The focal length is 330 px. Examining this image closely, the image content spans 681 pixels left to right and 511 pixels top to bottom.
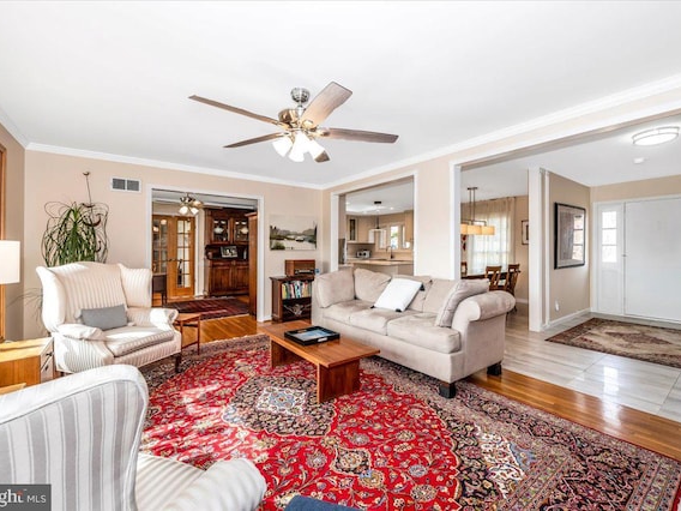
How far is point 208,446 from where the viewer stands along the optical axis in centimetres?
210

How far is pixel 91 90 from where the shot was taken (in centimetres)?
270

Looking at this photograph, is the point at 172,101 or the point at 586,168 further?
the point at 586,168

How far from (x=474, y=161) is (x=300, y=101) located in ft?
7.13

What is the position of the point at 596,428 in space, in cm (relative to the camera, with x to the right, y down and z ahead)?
(180, 122, 222)

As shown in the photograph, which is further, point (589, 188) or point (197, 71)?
point (589, 188)

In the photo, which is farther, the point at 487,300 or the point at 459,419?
the point at 487,300

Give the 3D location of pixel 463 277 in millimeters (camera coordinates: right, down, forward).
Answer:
(2005, 360, 5210)

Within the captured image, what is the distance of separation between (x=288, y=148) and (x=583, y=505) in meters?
2.89

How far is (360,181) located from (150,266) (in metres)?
3.38

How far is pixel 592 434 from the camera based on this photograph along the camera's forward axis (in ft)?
7.02

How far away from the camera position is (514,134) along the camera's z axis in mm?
3283

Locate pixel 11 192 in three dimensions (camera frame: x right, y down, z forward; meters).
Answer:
(-3.41, -0.65, 3.52)

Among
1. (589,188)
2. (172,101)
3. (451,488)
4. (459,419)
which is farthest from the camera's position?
(589,188)

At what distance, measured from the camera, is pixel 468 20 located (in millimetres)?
1799

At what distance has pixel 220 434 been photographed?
87.7 inches

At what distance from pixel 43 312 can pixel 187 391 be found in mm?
1483

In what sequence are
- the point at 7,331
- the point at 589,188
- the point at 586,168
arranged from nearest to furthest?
the point at 7,331 < the point at 586,168 < the point at 589,188

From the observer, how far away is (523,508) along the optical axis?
156cm

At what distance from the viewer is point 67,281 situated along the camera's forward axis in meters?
3.21

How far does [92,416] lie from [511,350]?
4.24m

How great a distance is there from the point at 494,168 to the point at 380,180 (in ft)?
5.93

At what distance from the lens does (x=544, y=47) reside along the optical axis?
79.3 inches
